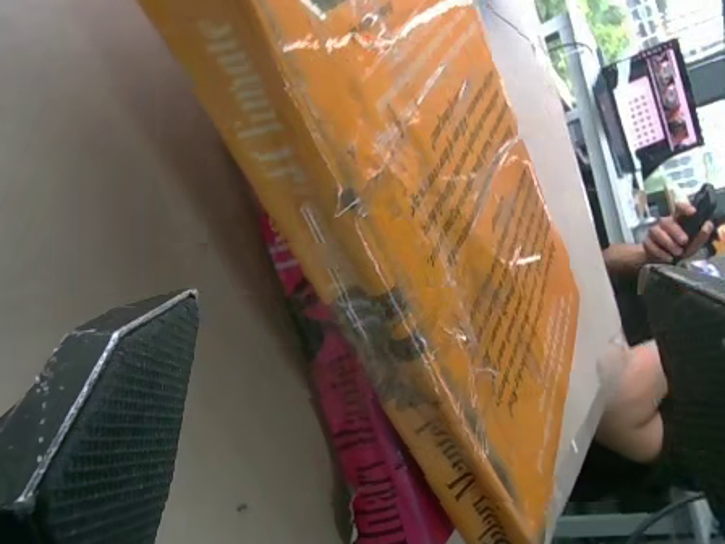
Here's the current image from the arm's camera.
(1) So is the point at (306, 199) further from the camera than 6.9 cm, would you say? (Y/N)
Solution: Y
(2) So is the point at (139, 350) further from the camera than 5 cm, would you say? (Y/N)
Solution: Y
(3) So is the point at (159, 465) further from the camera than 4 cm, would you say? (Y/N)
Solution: Y
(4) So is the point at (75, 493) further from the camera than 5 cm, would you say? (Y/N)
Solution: Y
